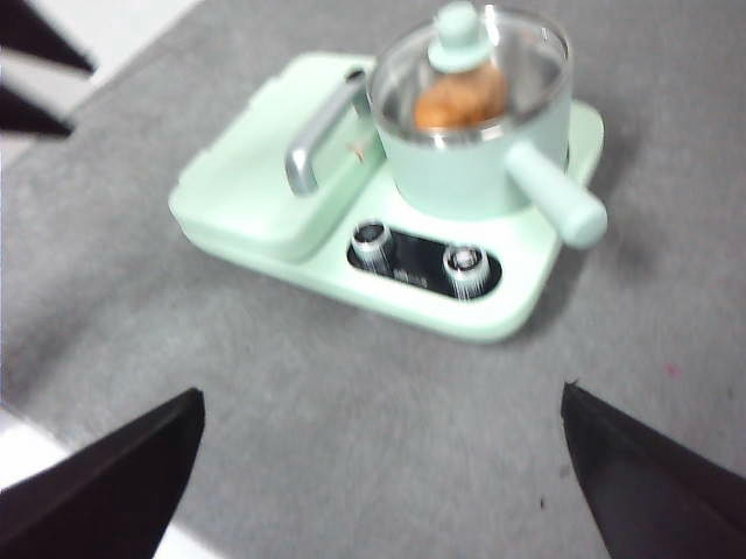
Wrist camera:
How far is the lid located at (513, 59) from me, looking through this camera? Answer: From the viewpoint of this photo, the lid located at (513, 59) is 42.3 centimeters away.
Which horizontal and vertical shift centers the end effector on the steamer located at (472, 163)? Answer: Aiming the tool tip at the steamer located at (472, 163) without moving forward requires 6.5 centimeters right and 1.1 centimeters up.
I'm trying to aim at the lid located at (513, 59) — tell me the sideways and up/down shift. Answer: The gripper is lined up with the lid located at (513, 59) once it moves 10.5 centimeters right and 8.2 centimeters up.
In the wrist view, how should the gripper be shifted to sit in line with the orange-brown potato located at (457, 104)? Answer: Centering the claw on the orange-brown potato located at (457, 104) means moving it 5.7 centimeters right and 5.0 centimeters up.
